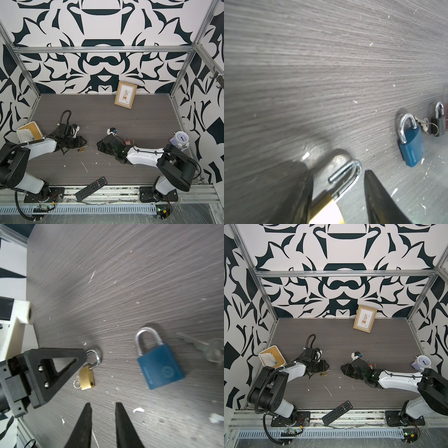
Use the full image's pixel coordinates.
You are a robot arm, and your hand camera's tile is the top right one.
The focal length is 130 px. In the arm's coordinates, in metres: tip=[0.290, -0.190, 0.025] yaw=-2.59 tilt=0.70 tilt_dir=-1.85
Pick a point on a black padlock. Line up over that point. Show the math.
Black padlock: at (439, 123)
Where the gripper would land: (327, 171)
Error right in the image ≈ 0.193 m
Error up in the image ≈ 0.023 m
Image right, in the arm's axes = (cos(yaw), sin(yaw)) = (cos(-2.59), sin(-2.59)) = (-0.852, -0.524)
Image up, in the arm's axes = (-sin(yaw), cos(yaw)) = (0.524, -0.852)
Move = error right × image right + error up × image up = 0.193 × (-0.852, -0.524) + 0.023 × (0.524, -0.852) = (-0.152, -0.121) m
Goal = tip + move = (0.290, -0.190) + (-0.152, -0.121) = (0.138, -0.311) m
Length of the move = √((-0.152)² + (-0.121)²) = 0.194 m
Lined up to begin with (within 0.02 m)? 0.194 ≥ 0.02, so no
